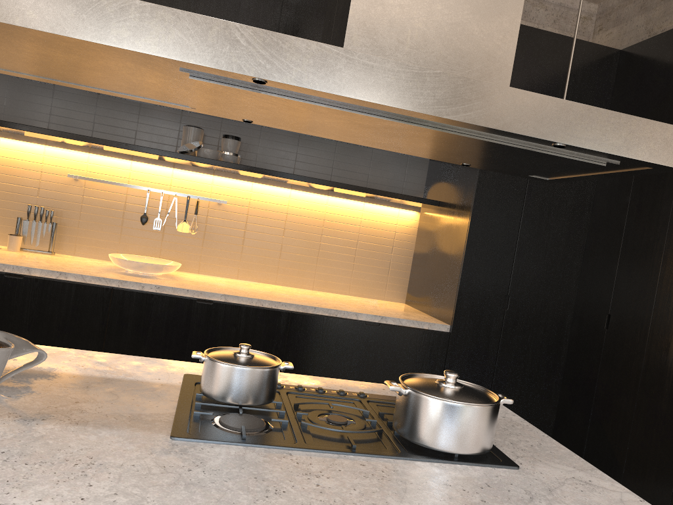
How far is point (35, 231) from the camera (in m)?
4.17
